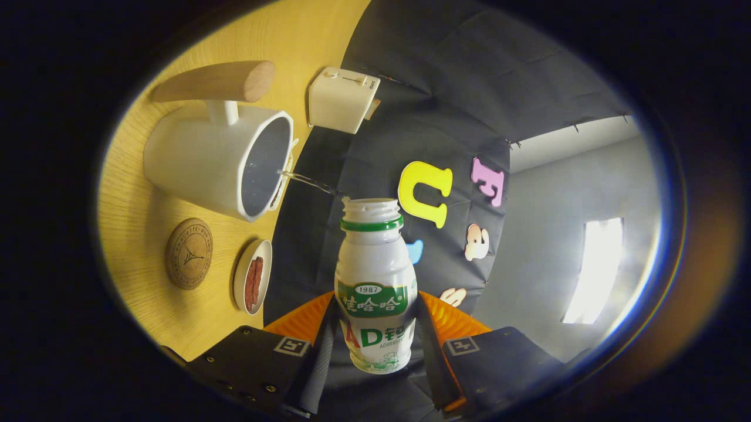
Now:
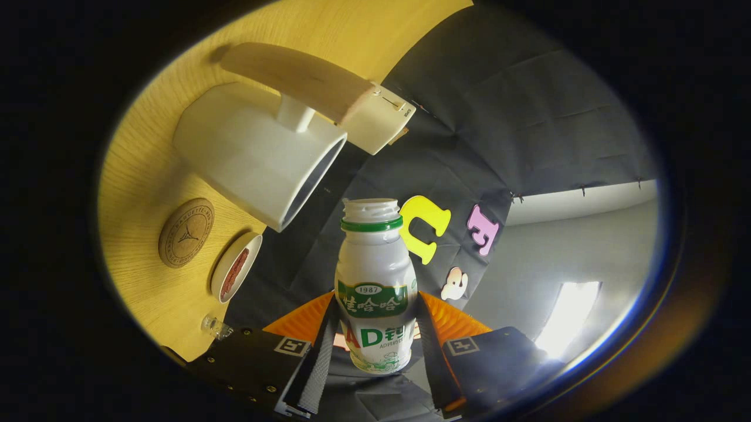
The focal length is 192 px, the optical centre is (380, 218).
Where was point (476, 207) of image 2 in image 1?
[476, 160]
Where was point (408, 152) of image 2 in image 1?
[390, 122]
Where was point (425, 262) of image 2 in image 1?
[439, 226]
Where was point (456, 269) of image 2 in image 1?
[474, 226]
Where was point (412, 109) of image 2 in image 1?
[376, 81]
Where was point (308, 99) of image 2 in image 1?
[219, 94]
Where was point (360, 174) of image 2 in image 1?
[350, 156]
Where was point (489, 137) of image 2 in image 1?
[465, 91]
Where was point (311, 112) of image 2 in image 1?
[233, 104]
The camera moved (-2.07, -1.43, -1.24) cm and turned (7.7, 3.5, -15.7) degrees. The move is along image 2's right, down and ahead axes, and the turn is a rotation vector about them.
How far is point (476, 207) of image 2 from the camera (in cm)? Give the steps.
Same point in image 1: (476, 160)
Lens distortion: too large to triangulate
Estimated depth ≈ 123.5 cm
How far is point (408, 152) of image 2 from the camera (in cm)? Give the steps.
Same point in image 1: (390, 122)
Lens distortion: too large to triangulate
Estimated depth ≈ 99.0 cm
